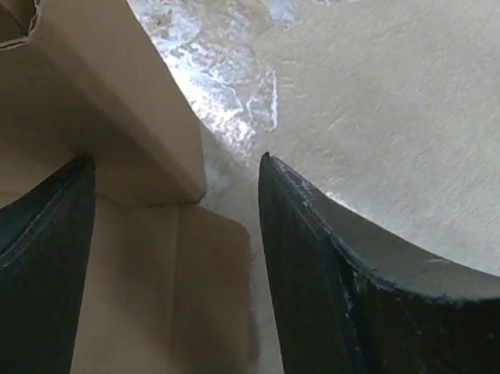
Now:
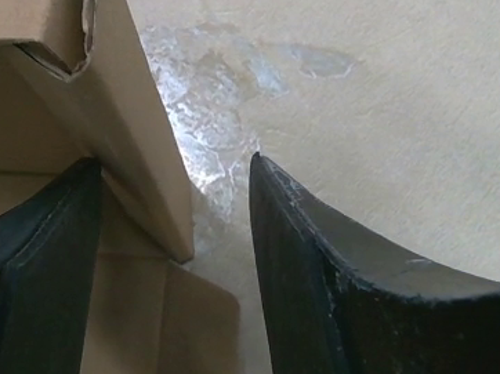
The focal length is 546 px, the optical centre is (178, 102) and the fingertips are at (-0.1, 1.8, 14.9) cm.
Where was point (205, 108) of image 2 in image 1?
[218, 45]
